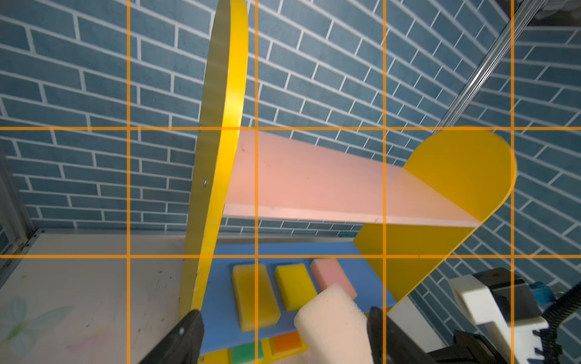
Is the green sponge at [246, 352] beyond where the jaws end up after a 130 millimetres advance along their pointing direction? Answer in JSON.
{"answer": true}

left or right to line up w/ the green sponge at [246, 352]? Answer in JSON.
{"answer": "left"}

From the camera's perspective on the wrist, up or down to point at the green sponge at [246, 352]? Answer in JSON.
{"answer": "down"}

